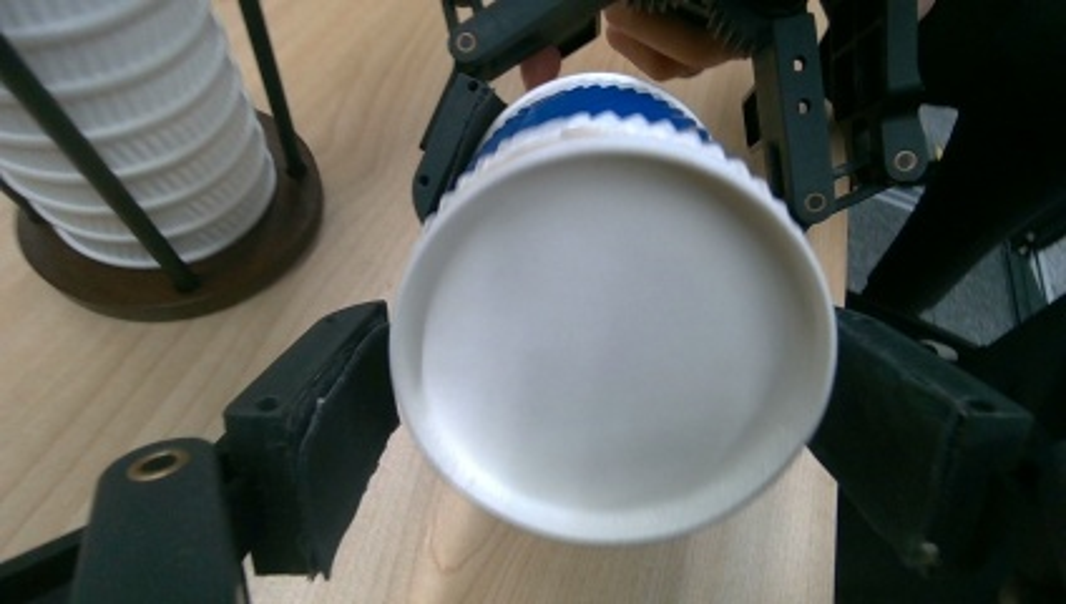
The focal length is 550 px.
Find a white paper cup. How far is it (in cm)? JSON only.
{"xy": [612, 346], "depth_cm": 6.7}
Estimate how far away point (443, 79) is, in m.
0.289
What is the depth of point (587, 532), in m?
0.072
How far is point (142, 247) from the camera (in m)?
0.186
